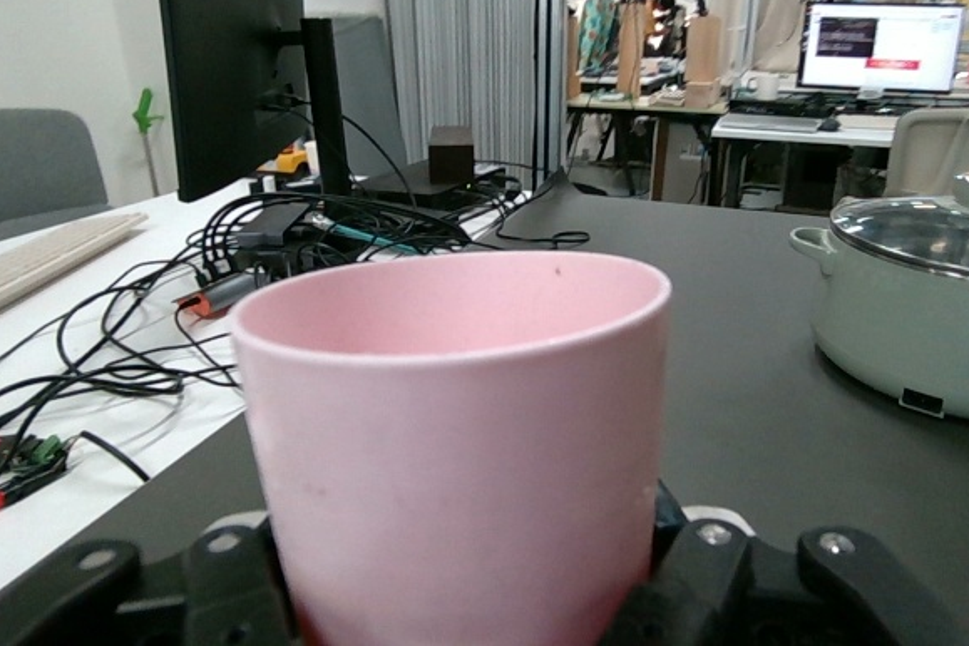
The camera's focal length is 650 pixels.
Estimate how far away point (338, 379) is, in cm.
7.7
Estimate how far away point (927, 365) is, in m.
0.534
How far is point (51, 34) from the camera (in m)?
2.036
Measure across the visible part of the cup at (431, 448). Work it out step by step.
Actual size ≈ 6.0 cm
Edges: (255, 448), (660, 448)
Size in pixels = 660 - 255 = 405 px
